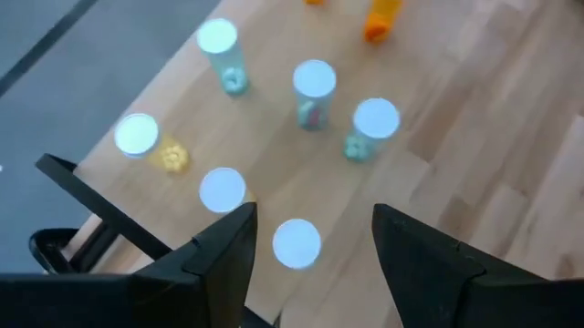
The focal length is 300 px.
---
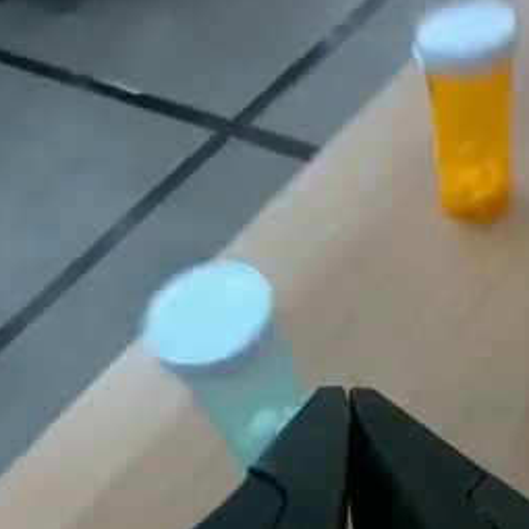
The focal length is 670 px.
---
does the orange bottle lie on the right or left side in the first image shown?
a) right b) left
a
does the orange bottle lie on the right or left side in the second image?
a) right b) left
a
